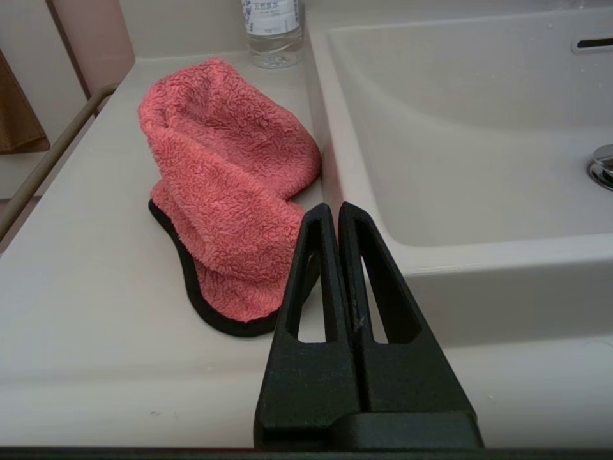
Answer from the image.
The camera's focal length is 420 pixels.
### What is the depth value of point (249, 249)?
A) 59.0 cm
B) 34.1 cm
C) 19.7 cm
C)

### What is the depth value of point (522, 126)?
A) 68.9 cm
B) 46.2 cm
B)

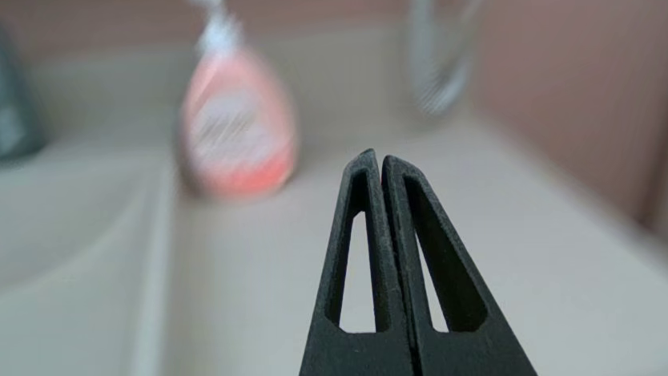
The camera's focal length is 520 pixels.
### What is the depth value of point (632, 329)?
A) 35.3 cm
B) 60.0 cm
A)

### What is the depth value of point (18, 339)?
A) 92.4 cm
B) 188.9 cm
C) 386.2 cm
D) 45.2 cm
D)

